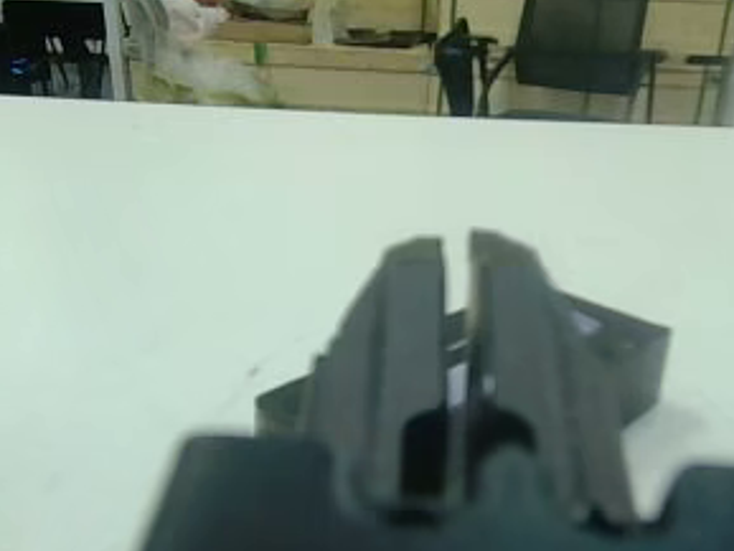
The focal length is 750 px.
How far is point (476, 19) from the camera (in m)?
2.501
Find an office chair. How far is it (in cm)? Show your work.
Position in the image: (580, 41)
Opposite edges: (440, 42), (638, 44)
Span in pixels = sqrt((638 - 440)**2 + (44 - 42)**2) = 198 px
Real span ~ 61.9 cm
Depth = focal length * real span / span in pixels = 750 * 61.9 / 198 = 234.5 cm
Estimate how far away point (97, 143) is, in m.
0.530
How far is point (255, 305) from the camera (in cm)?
29.1
